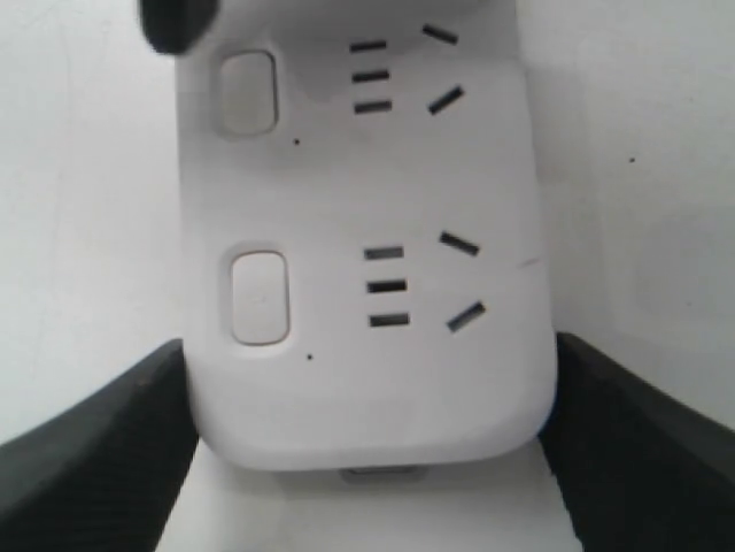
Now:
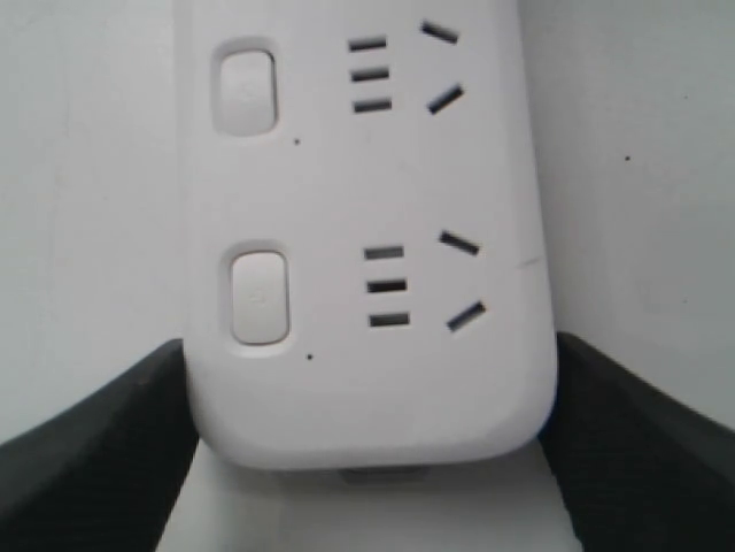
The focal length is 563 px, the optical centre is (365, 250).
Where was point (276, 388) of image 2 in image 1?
[279, 387]
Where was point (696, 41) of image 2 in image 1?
[694, 45]
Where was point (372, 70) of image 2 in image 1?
[372, 71]
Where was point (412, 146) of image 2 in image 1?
[415, 147]
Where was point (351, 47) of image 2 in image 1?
[352, 48]
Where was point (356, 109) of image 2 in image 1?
[356, 110]
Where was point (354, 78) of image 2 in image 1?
[354, 79]
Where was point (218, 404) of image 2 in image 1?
[221, 403]
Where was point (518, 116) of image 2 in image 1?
[519, 118]
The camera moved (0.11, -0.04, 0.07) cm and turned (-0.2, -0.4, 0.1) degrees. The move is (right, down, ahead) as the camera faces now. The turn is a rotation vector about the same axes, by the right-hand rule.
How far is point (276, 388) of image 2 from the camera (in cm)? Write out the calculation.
In image 1: (279, 387)
Lens distortion: small
With the camera's turn undone = (279, 387) rotated by (0.2, 0.4, -0.1) degrees = (283, 385)
Shift in x = 283 - 276 = 7 px, too small to triangulate
Depth by eye ≈ 10.1 cm
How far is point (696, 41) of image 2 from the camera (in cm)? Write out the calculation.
In image 1: (694, 45)
Lens distortion: small
With the camera's turn undone = (694, 45) rotated by (0.2, 0.4, -0.1) degrees = (699, 41)
Shift in x = 699 - 696 = 3 px, too small to triangulate
Depth by eye ≈ 13.3 cm
